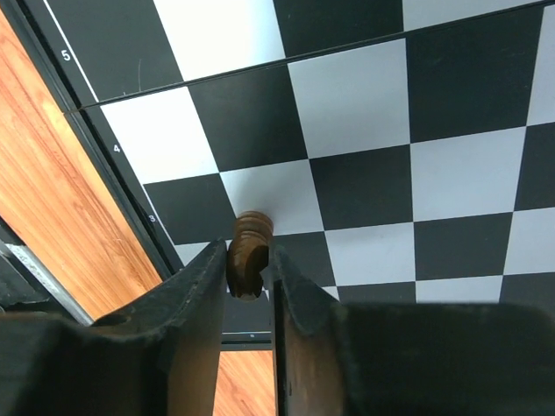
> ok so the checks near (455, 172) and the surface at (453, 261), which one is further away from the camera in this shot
The surface at (453, 261)
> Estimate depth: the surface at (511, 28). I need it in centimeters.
Approximately 10.7 cm
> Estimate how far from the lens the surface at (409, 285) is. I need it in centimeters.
Approximately 17.5 cm
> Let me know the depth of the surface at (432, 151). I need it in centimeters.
Approximately 13.2 cm
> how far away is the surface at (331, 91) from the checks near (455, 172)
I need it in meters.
Approximately 0.054 m
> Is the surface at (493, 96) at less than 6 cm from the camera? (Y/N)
N
